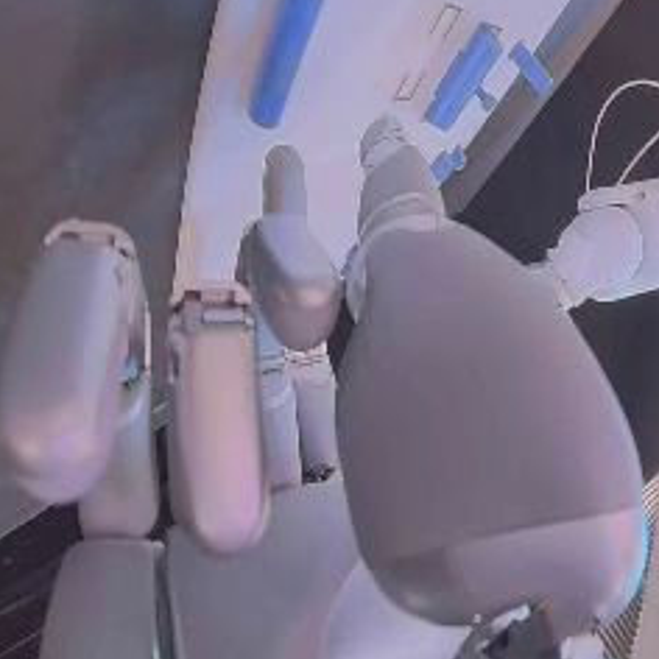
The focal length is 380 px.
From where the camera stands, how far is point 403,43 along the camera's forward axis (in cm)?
16.7

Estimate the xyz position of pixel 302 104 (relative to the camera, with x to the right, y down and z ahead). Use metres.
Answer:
(-0.013, -0.082, 0.159)

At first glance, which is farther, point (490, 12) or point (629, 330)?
point (629, 330)

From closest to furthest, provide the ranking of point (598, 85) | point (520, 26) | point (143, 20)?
point (143, 20) < point (520, 26) < point (598, 85)

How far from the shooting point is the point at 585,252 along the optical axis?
361 mm

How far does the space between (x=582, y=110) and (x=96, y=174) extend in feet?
2.719

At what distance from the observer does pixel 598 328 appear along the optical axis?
2.758 ft

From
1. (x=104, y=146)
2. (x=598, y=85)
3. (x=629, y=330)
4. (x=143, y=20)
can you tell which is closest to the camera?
(x=143, y=20)

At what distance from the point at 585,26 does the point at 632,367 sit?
741mm

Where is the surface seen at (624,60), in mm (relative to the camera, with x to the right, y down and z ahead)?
(577, -404, 506)

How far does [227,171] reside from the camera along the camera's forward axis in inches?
6.28

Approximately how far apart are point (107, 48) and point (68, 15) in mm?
16

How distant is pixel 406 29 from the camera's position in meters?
0.160

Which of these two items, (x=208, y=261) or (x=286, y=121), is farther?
(x=208, y=261)

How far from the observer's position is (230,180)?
0.165 m

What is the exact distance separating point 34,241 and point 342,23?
14.0cm

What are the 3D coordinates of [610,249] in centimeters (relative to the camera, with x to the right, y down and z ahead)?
(31.6, -6.2, 34.6)

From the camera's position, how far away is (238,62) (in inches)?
4.62

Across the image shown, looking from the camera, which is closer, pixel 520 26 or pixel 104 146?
pixel 104 146

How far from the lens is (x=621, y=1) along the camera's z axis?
0.465 m

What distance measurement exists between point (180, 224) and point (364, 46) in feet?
0.364

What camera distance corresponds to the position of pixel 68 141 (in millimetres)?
98

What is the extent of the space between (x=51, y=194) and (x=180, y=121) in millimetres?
52
